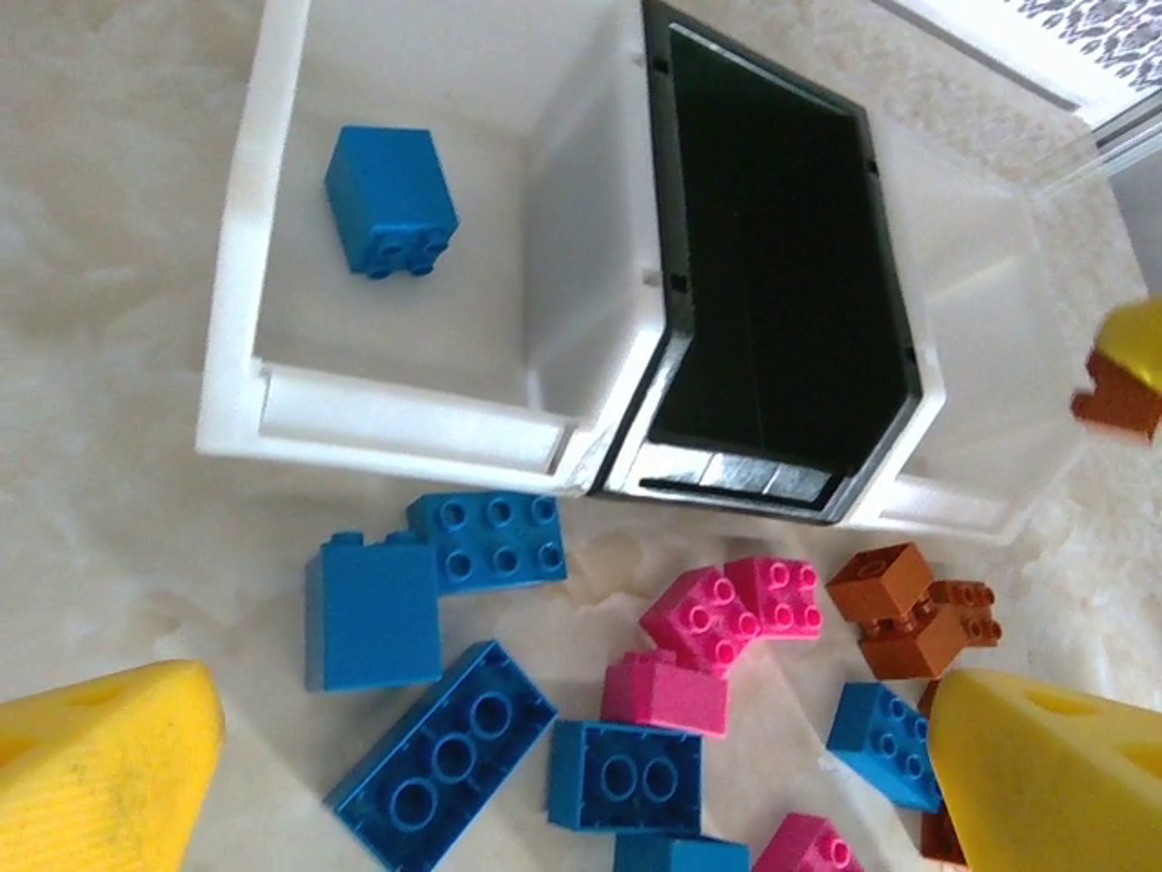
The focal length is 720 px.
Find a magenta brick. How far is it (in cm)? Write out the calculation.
Position in the image: (650, 691)
Edge pixels: (604, 680), (726, 699)
Apparent span = √((726 - 604)² + (699 - 680)²) = 123 px
Physical span ≈ 4.3 cm
Depth = focal length · physical span / apparent span = 720 · 4.3 / 123 = 25.2 cm
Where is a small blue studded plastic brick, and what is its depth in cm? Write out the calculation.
Position in the image: (877, 736)
Edge pixels: (866, 778), (919, 714)
Apparent span = √((919 - 866)² + (778 - 714)²) = 83 px
Physical span ≈ 3.5 cm
Depth = focal length · physical span / apparent span = 720 · 3.5 / 83 = 30.4 cm
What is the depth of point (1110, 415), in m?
0.228
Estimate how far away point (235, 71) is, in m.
0.260
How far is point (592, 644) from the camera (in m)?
0.260
